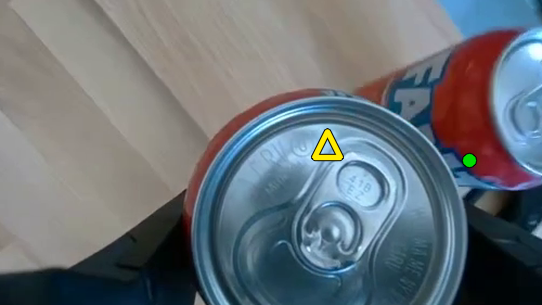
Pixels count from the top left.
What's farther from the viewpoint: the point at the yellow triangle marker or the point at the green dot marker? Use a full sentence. Of the point at the yellow triangle marker and the point at the green dot marker, the more remote from the camera is the point at the green dot marker.
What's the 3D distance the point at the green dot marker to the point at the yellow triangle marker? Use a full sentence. The estimated distance from the point at the yellow triangle marker to the point at the green dot marker is 89 millimetres.
